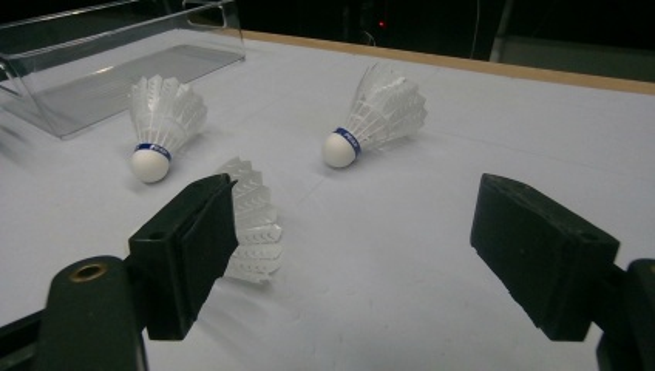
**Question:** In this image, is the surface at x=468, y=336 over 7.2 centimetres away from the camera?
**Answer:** Yes.

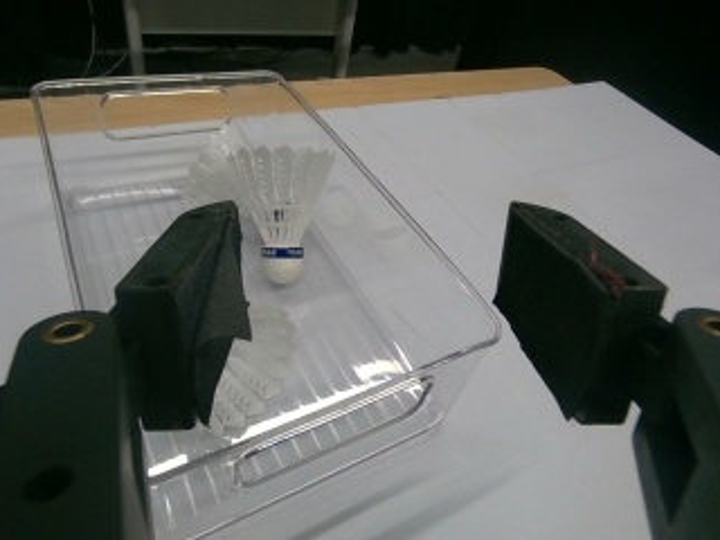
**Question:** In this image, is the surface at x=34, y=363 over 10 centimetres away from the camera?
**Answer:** No.

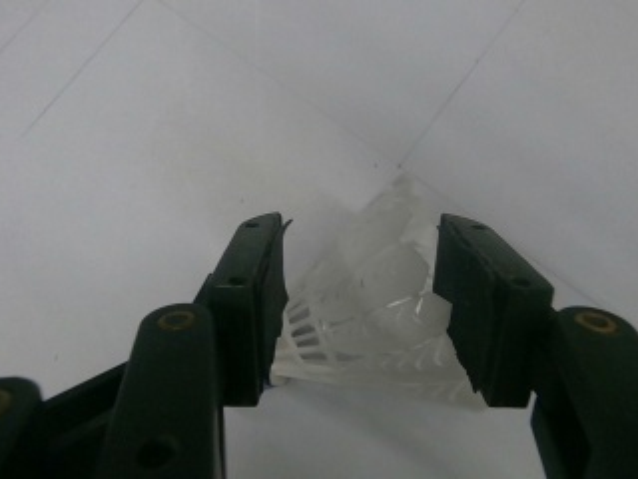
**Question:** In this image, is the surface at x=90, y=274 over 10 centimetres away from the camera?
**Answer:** Yes.

